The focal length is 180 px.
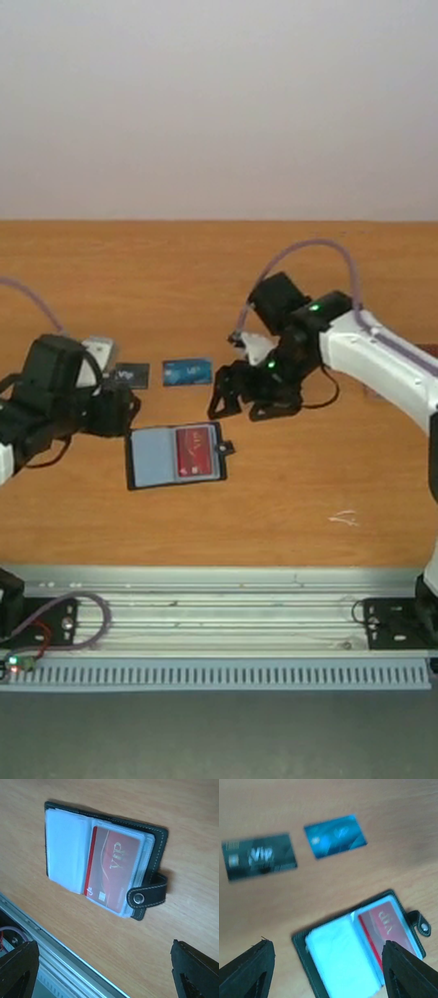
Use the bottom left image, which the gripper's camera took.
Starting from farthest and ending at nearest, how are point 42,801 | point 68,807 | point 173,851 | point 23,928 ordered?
point 23,928 > point 42,801 > point 68,807 > point 173,851

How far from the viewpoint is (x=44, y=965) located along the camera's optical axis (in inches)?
14.90

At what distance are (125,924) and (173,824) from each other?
12.6 cm

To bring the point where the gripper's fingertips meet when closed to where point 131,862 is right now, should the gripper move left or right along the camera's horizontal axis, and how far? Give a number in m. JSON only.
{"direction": "right", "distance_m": 0.024}

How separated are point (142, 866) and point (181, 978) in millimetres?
110

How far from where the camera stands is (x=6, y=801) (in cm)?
26.4

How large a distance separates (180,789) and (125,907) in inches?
4.76

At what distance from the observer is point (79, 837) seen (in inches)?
7.79

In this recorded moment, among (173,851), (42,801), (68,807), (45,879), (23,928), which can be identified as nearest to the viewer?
(173,851)

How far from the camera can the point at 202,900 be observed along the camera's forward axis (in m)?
0.17

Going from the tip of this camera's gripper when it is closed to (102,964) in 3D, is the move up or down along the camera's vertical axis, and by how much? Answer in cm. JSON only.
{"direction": "down", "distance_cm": 8.5}

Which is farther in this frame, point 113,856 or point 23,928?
point 23,928

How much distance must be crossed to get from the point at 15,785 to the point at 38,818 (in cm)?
5.9

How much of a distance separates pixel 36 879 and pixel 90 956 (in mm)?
152

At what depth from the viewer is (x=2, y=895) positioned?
0.38m

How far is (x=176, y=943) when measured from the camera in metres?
0.09

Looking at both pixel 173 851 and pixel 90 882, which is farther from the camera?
pixel 90 882

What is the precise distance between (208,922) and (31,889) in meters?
0.27

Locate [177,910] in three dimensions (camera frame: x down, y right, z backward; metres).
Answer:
(0.022, 0.068, -0.182)

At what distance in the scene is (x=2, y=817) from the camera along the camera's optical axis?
0.929ft

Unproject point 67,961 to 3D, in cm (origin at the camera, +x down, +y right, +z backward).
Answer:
(13.6, -7.9, -33.2)

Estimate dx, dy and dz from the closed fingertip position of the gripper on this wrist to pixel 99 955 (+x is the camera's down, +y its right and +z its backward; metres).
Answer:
(0.068, -0.013, -0.177)

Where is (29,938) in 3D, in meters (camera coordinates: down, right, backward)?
(0.108, -0.172, -0.379)

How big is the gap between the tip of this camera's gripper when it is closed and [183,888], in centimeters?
11.0

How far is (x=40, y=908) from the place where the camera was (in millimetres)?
315

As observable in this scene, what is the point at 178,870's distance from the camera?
0.550 ft
